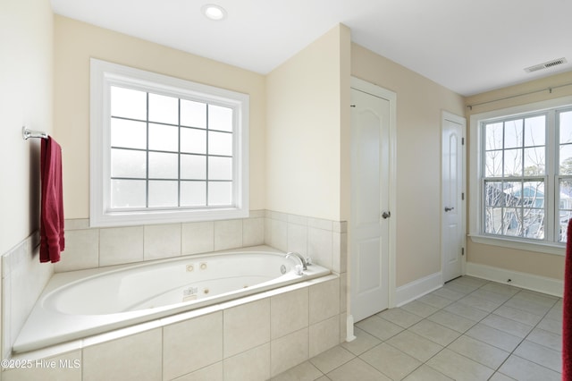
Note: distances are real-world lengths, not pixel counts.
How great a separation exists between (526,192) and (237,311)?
3.77 m

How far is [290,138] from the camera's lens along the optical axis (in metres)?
2.54

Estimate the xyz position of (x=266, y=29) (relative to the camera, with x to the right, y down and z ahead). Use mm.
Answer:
(-158, -1316, 2088)

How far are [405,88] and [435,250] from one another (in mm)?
1969

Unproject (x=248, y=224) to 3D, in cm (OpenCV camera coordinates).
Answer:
(-42, 37, 285)

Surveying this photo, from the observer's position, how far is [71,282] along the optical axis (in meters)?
1.77

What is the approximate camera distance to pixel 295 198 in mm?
2494

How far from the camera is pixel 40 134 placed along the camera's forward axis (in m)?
1.35

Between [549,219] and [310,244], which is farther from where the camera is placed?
[549,219]

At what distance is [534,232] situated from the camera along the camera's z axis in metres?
3.14

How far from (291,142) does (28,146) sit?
1.87 metres

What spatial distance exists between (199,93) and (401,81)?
213 centimetres

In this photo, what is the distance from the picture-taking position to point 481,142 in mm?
3594

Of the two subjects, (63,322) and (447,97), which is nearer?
(63,322)

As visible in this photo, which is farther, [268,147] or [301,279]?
[268,147]

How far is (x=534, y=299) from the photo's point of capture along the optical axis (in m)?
2.84

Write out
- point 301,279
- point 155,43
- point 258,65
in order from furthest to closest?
point 258,65 > point 155,43 > point 301,279

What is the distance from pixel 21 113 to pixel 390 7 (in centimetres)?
235

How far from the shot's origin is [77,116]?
1.99 metres

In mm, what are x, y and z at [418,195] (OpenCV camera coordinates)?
(1524, 56, 2922)

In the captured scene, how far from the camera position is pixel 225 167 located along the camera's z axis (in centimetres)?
286

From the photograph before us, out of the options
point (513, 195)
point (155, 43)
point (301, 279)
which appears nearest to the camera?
point (301, 279)

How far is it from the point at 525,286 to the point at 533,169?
1443mm
